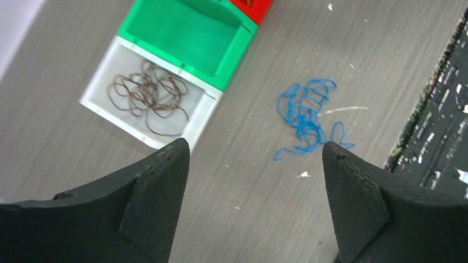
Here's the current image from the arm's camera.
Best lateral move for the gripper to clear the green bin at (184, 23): right.
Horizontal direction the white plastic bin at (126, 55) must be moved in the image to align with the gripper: right.
